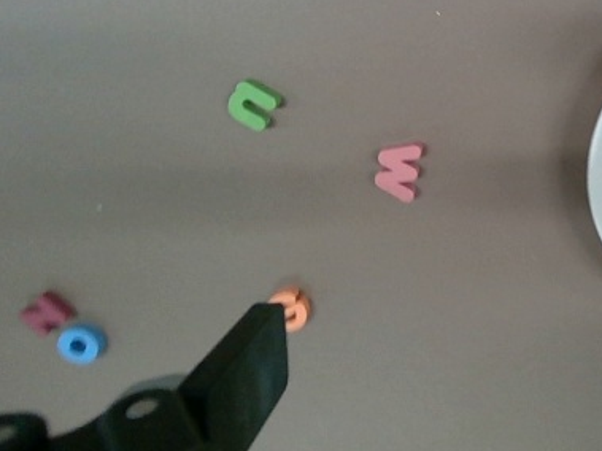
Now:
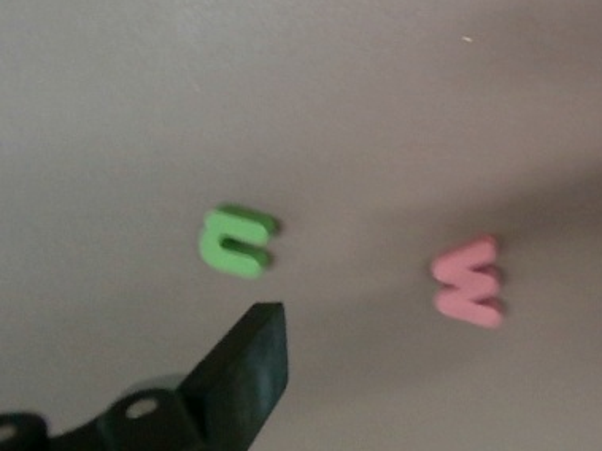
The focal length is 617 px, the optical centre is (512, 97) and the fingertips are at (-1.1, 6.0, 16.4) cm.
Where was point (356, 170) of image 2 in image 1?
[344, 78]
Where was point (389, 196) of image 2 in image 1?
[362, 100]
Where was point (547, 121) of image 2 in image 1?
[475, 78]
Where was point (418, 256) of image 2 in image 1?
[371, 143]
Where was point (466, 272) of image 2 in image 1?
[399, 162]
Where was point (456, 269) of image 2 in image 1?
[394, 159]
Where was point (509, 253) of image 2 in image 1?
[430, 156]
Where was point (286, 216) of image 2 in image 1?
[290, 96]
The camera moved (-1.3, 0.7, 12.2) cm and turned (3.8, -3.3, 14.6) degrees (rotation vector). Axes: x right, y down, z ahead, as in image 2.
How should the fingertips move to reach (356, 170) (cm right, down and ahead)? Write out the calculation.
Same point in image 1: (344, 78)
Lens distortion: small
Corrected for the turn = (344, 78) rotated by (-3.8, 3.3, -14.6) degrees = (387, 157)
Parallax in x = 387 - 356 = 31 px
Pixels from centre = 387 - 512 = -125 px
Depth = (focal length * move right - pixels from centre * move ahead) / parallax = (617 * (-1.3) - (-125) * 12.2) / 31 = (-802.1 - (-1525)) / 31 = 722.9 / 31 = 23.3 cm
Right of the camera = (x - centre x) * depth / focal length = (356 - 512) * 23.3 / 617 = -5.9 cm
Down from the camera = (y - centre y) * depth / focal length = (170 - 97) * 23.3 / 617 = 2.8 cm
From the fingertips = (right, down, depth) - fingertips = (-5.9, 2.8, 23.3) - (-1.1, 6.0, 16.4) = (-4.8, -3.2, 6.9) cm
Between the fingers? no
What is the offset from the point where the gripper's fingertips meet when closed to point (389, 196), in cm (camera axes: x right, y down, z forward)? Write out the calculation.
Same point in image 1: (362, 100)
Lens distortion: small, but the parallax is too slight for a reliable depth
Estimated depth: about 23.7 cm
Right of the camera = (x - centre x) * depth / focal length = (389 - 512) * 23.7 / 617 = -4.7 cm
Down from the camera = (y - centre y) * depth / focal length = (196 - 97) * 23.7 / 617 = 3.8 cm
From the fingertips = (right, down, depth) - fingertips = (-4.7, 3.8, 23.7) - (-1.1, 6.0, 16.4) = (-3.6, -2.2, 7.3) cm
Between the fingers? no
